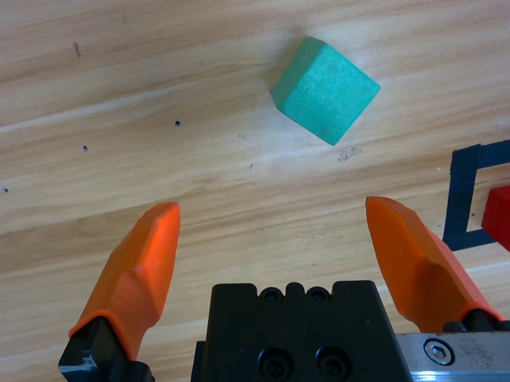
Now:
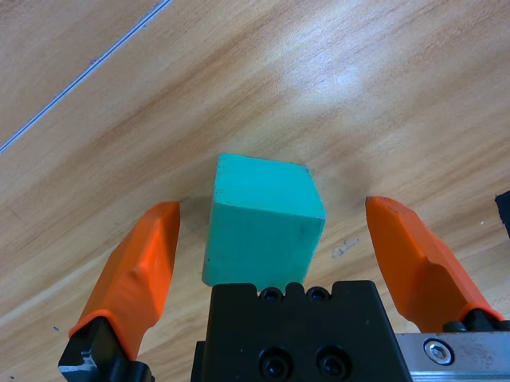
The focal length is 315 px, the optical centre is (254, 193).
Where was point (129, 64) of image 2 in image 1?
out of view
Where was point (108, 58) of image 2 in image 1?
out of view
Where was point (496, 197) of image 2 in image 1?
[454, 151]
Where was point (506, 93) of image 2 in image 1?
[486, 74]
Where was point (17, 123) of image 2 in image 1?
out of view
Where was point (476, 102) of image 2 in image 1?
[469, 72]
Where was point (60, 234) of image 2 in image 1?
[149, 53]
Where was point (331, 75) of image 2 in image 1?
[400, 12]
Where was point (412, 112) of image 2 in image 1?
[433, 62]
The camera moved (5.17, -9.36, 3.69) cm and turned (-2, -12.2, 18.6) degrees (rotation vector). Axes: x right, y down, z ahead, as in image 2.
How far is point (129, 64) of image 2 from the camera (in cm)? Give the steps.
Match in image 1: out of view, so can't triangulate
Depth by eye ≈ 11.8 cm
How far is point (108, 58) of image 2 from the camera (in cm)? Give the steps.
Match in image 1: out of view, so can't triangulate
Depth by eye ≈ 11.7 cm
